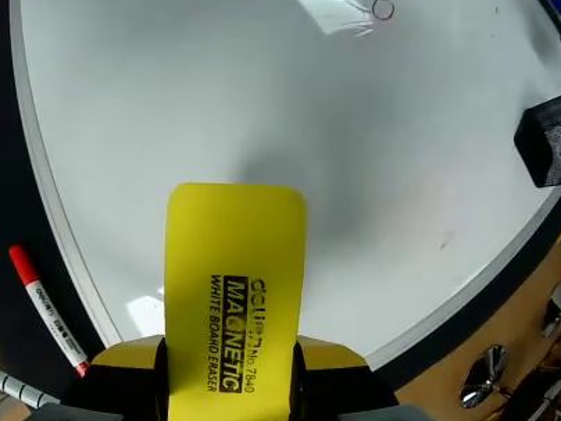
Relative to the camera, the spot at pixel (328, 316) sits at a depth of 21 cm.
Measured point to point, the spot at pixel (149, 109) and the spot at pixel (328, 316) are 20 cm apart.
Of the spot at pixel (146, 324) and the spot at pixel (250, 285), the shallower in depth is the spot at pixel (250, 285).
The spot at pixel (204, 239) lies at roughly 9 cm from the camera.
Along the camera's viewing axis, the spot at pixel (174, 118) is 20 cm out.
